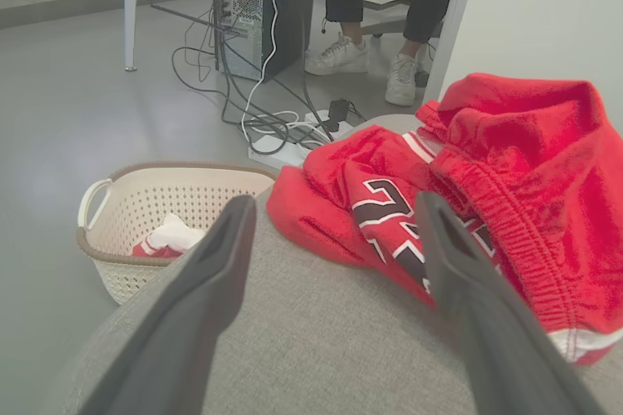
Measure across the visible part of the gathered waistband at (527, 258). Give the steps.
True size: about 9.6 cm
Endpoints: (450, 147), (575, 326)
Size in pixels = sqrt((575 - 450)^2 + (326 - 147)^2) = 218 px
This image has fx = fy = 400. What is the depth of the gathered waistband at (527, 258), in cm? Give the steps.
Depth = focal length * true size / size in pixels = 400 * 9.6 / 218 = 17.6 cm
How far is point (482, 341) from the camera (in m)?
0.068
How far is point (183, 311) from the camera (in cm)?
7.0
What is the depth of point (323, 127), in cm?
116.6
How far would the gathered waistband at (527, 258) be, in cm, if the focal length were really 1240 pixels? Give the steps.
Depth = focal length * true size / size in pixels = 1240 * 9.6 / 218 = 54.6 cm
